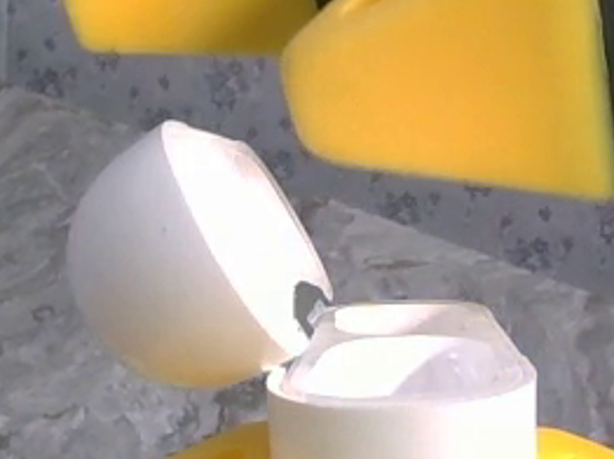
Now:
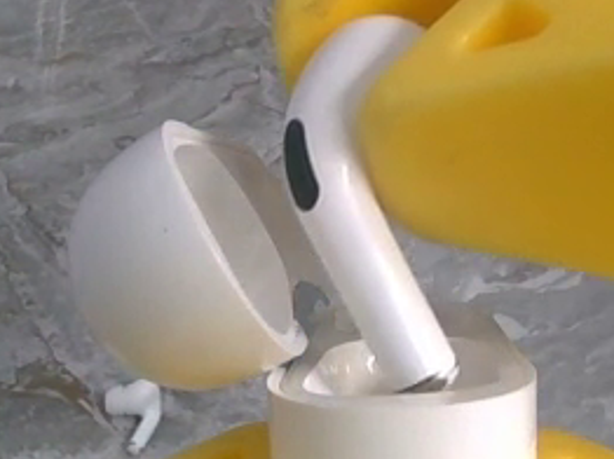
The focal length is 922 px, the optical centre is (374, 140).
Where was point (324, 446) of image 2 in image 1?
moved
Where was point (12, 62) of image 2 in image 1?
out of view
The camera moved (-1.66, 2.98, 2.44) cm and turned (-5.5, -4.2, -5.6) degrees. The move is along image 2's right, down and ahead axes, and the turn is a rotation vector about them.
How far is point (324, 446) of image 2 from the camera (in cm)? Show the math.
In image 1: it moved, so can't triangulate
Depth ~ 6.4 cm
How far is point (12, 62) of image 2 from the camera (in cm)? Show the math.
In image 1: out of view, so can't triangulate
Depth ~ 56.5 cm
